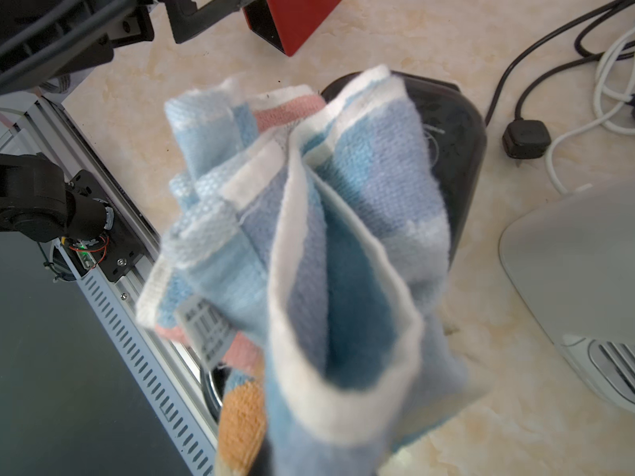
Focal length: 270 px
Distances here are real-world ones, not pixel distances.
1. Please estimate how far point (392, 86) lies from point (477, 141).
8.5 cm.
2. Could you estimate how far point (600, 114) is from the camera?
34.9 cm.
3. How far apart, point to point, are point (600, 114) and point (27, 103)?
96.2 cm.
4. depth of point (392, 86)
7.1 cm.
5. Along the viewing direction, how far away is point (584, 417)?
30.4 cm.
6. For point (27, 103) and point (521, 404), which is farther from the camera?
Point (27, 103).
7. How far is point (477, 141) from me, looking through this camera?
13.3 cm.
